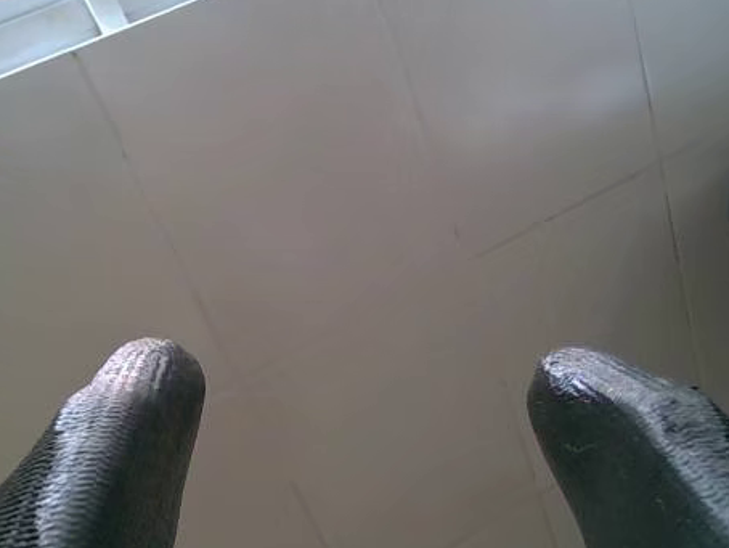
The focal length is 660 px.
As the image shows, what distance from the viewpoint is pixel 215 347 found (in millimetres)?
437

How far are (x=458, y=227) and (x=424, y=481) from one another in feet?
0.677

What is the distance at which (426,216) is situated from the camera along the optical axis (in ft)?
1.549

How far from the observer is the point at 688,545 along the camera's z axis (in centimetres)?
6.4

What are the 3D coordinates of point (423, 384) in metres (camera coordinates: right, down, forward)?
(0.044, 0.086, 0.503)

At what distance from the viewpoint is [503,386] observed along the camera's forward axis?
0.531 m

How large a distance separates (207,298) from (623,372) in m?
0.370

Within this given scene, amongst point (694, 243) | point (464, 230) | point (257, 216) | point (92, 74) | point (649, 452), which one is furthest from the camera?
point (694, 243)

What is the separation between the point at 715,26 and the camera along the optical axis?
529mm

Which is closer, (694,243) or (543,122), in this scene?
(543,122)

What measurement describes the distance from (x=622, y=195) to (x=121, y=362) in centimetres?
50.8

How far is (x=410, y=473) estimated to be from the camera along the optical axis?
0.518 meters

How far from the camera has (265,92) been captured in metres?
0.413

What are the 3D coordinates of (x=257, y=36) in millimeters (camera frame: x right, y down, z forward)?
(-66, -146, 404)

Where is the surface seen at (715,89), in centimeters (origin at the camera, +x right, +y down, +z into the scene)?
(28.1, -14.8, 54.2)

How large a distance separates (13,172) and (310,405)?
24.8cm

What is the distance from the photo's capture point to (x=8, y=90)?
36.3cm

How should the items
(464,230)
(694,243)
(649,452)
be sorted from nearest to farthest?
(649,452), (464,230), (694,243)

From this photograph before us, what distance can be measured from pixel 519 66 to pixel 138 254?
0.292 meters

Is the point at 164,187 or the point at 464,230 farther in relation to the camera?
the point at 464,230

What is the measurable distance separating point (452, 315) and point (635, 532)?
42.5 centimetres

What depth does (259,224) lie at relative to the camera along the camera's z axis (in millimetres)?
429

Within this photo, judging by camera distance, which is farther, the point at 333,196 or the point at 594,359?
the point at 333,196
